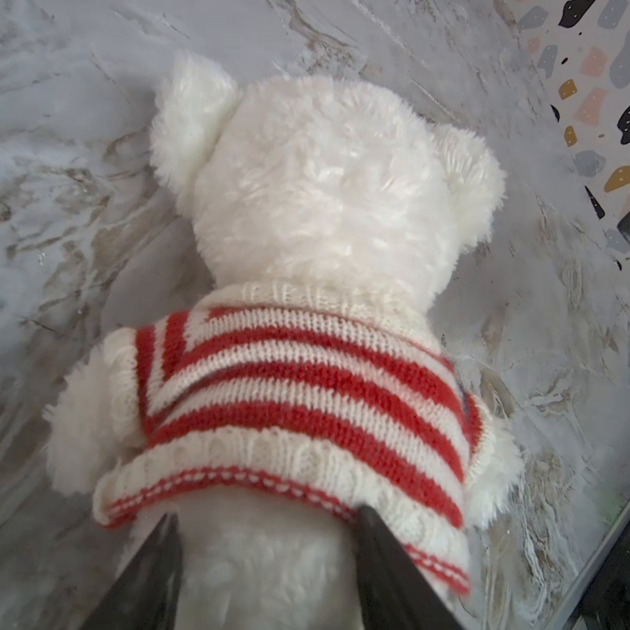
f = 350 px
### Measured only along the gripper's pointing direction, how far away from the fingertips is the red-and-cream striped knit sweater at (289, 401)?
The red-and-cream striped knit sweater at (289, 401) is 0.5 inches ahead.

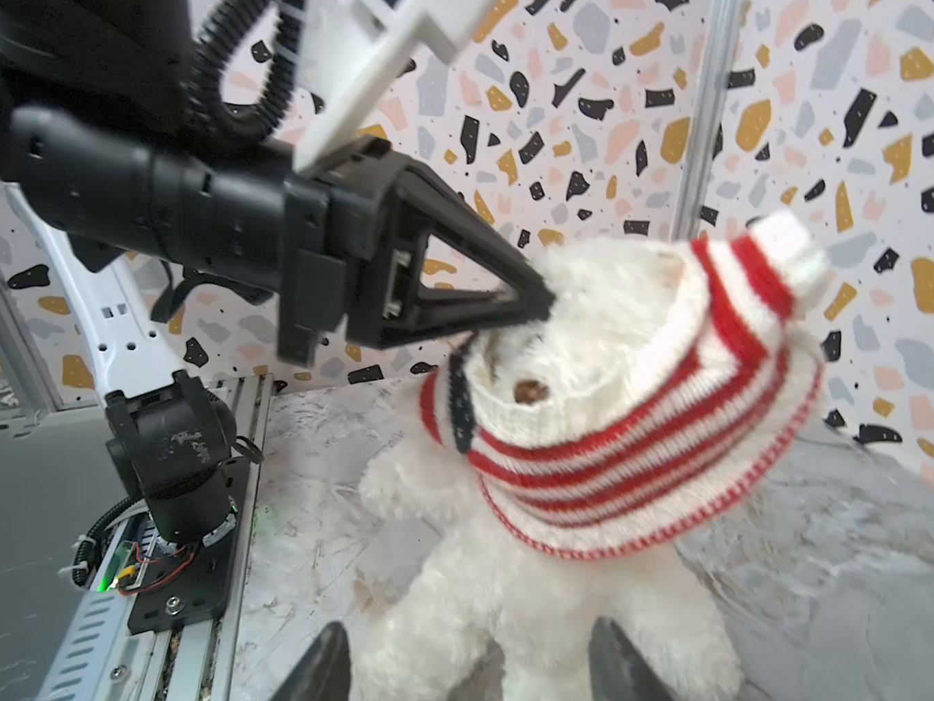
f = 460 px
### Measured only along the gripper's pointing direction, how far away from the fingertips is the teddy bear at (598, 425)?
The teddy bear at (598, 425) is 2.7 inches ahead.

